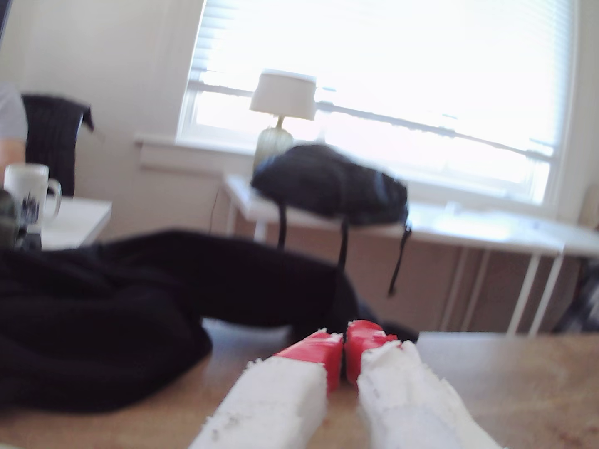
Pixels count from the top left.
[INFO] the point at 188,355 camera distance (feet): 1.5
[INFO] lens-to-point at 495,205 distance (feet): 7.7
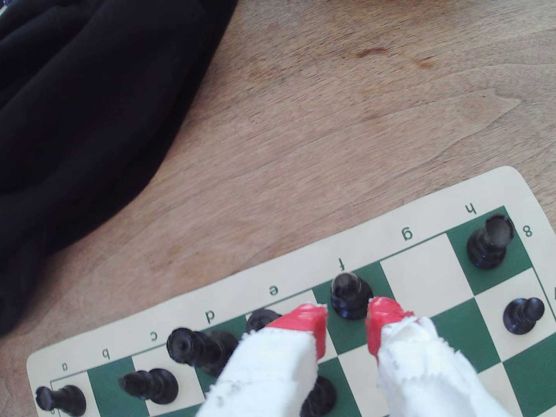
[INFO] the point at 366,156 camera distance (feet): 0.9
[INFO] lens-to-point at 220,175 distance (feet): 0.9
